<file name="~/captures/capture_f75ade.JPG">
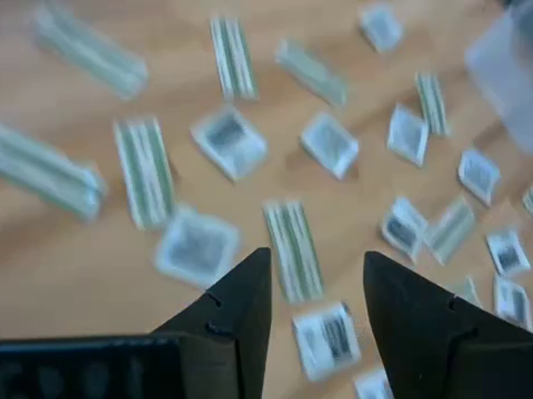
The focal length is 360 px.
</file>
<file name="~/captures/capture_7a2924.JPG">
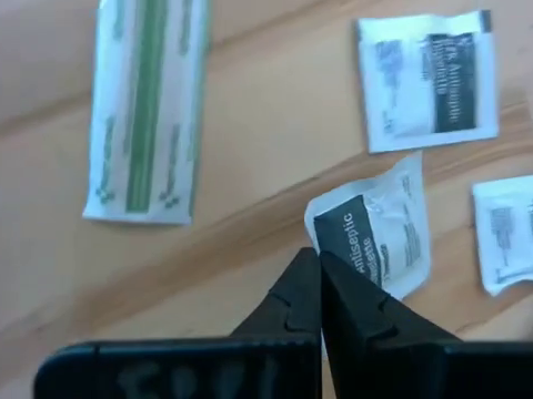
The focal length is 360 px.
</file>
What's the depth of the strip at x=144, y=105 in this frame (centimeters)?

12 cm

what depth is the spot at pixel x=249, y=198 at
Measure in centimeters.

13 cm

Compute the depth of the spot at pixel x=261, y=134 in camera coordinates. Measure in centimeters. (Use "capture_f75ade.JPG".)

31 cm

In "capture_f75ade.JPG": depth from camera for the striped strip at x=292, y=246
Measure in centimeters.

29 cm

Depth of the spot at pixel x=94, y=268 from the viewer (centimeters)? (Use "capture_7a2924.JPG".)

12 cm

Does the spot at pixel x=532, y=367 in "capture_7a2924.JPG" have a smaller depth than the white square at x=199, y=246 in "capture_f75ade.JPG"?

Yes

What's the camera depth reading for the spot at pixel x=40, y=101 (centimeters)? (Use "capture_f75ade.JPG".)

27 cm

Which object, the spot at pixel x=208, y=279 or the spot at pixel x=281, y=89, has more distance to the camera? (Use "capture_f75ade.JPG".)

The spot at pixel x=281, y=89

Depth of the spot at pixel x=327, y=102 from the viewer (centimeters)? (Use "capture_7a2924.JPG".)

13 cm

